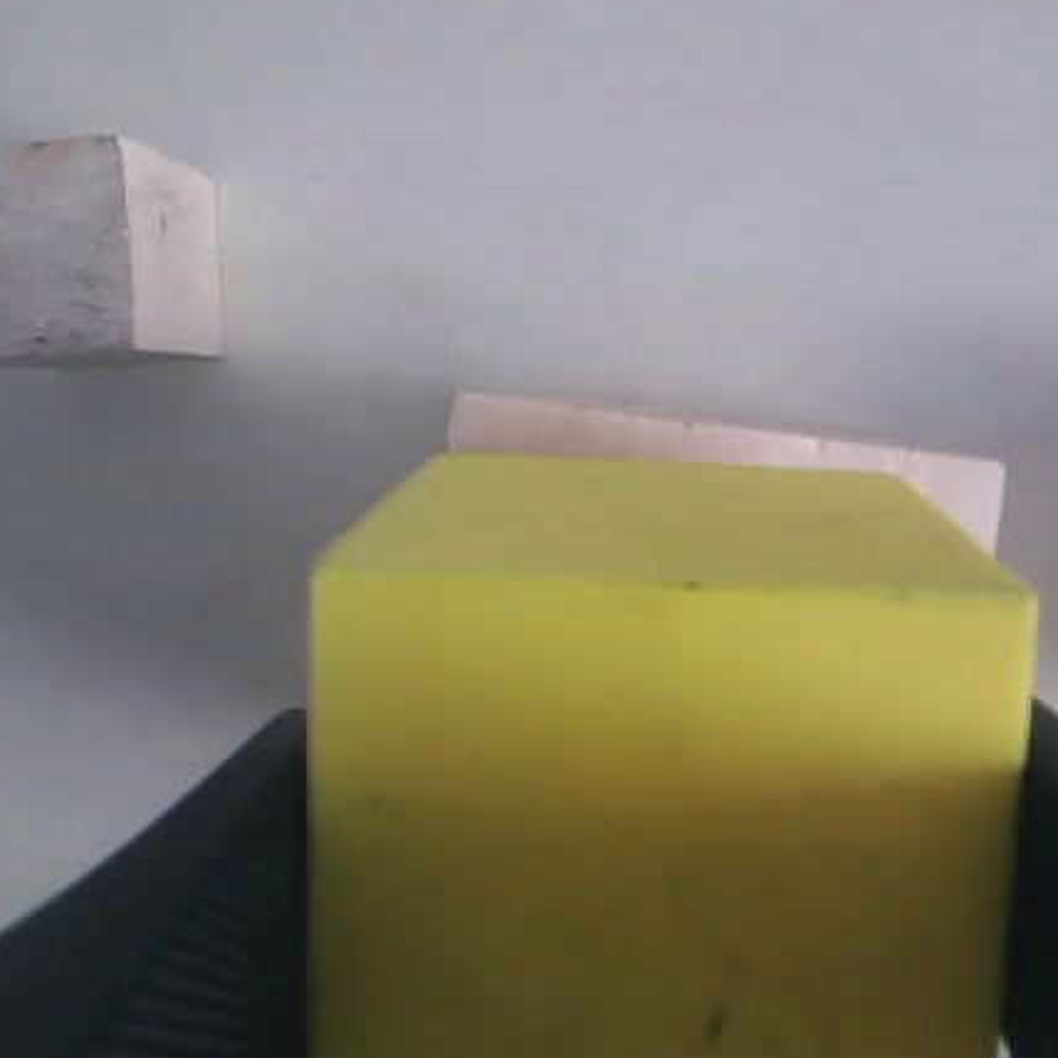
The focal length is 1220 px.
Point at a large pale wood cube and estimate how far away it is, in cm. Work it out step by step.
Location: (67, 248)
Endpoints: (66, 139), (75, 362)
Apparent span = sqrt((75 - 66)^2 + (362 - 139)^2) = 223 px
Real span: about 3.9 cm
Depth = focal length * real span / apparent span = 1220 * 3.9 / 223 = 21.3 cm
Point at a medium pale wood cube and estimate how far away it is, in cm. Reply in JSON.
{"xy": [965, 488], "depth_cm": 17.1}
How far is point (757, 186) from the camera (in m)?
0.251
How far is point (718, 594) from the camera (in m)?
0.092
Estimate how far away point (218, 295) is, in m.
0.258
